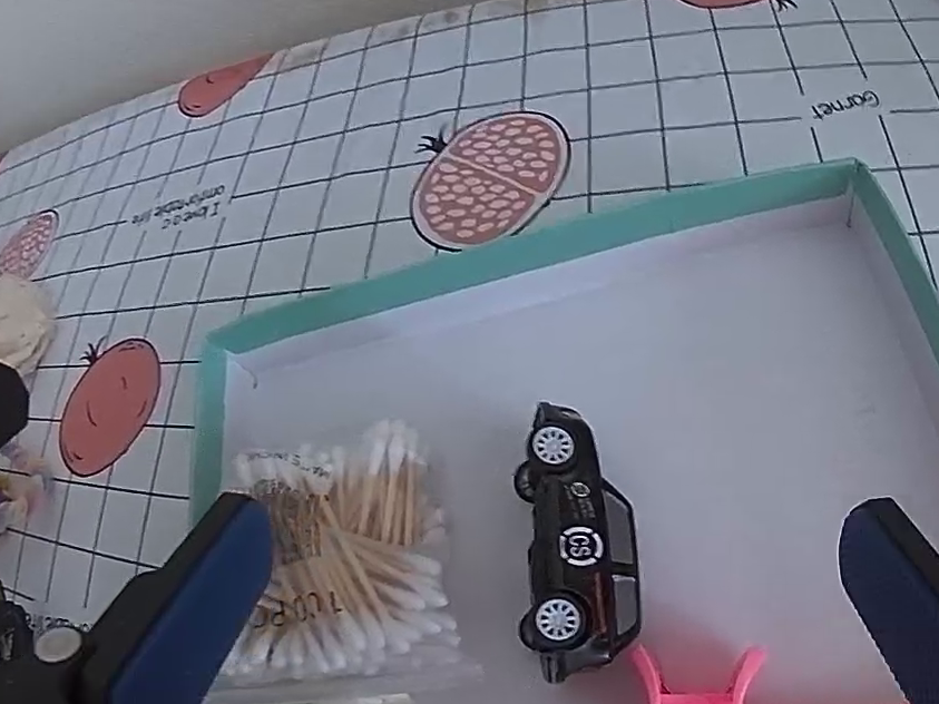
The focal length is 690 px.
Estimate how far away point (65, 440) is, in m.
0.254
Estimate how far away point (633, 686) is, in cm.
16.1
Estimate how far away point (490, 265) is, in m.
0.214
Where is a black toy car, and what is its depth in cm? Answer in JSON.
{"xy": [584, 616], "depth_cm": 14.6}
